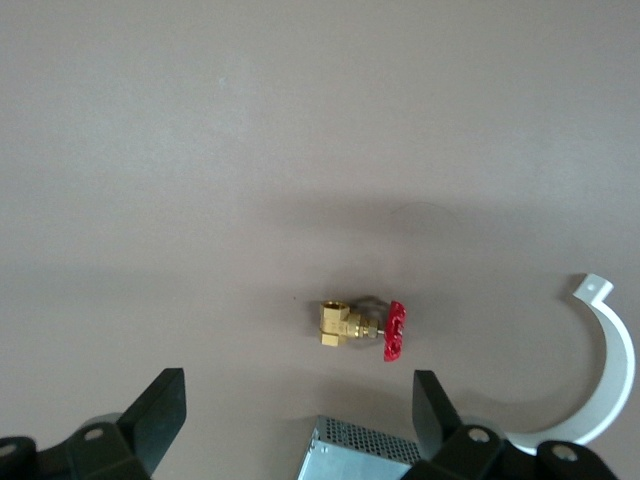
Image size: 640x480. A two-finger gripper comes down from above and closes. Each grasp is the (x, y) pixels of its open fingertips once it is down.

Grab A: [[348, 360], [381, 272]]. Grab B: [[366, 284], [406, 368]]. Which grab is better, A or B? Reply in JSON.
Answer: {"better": "B", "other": "slips"}

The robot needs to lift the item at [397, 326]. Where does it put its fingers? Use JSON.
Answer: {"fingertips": [[371, 368], [409, 283]]}

